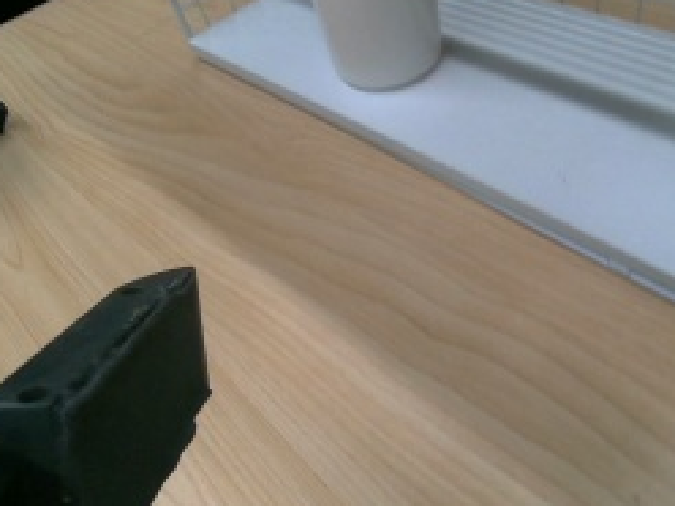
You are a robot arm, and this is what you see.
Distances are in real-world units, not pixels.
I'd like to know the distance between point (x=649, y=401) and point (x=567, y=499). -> Around 4.7 centimeters.
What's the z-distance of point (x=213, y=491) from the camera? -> Around 22.4 centimeters.
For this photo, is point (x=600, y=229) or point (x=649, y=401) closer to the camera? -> Point (x=649, y=401).
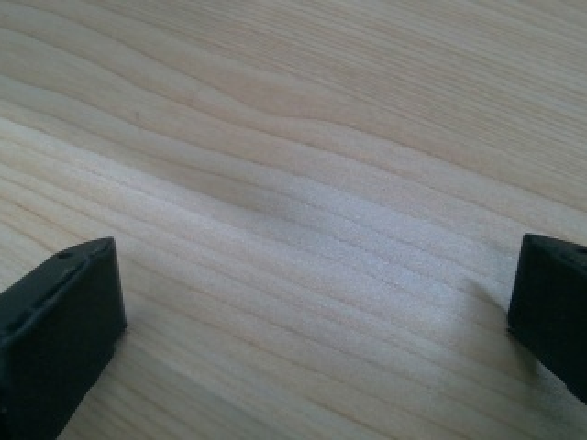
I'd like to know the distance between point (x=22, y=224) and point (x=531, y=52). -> Around 17.0 centimeters.
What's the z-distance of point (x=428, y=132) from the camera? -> Around 12.3 centimeters.
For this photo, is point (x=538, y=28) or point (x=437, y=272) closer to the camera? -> Point (x=437, y=272).
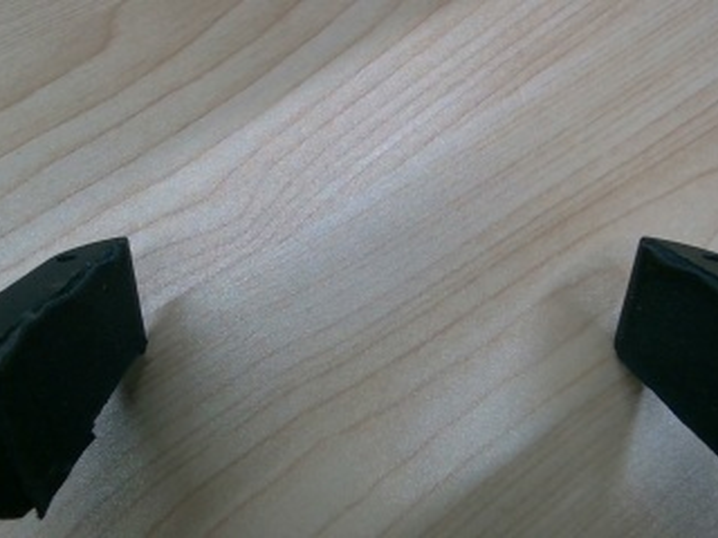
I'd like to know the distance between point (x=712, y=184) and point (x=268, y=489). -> Around 11.7 centimeters.
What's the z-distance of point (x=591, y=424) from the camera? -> Around 9.3 centimeters.
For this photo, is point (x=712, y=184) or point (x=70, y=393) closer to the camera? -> Point (x=70, y=393).
